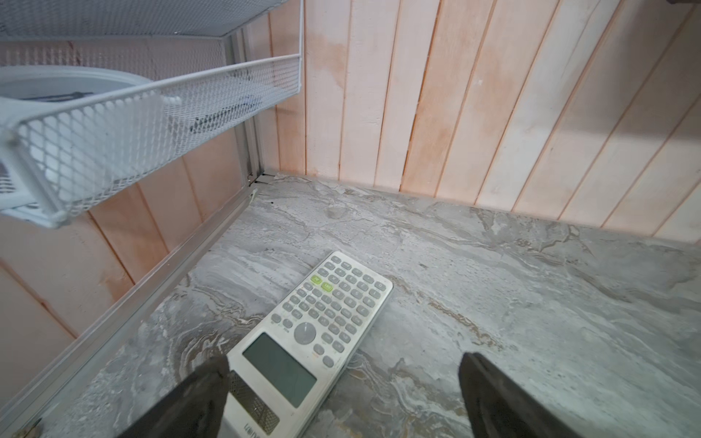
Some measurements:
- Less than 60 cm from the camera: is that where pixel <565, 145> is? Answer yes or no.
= Yes.
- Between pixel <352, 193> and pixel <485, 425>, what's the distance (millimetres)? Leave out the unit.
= 333
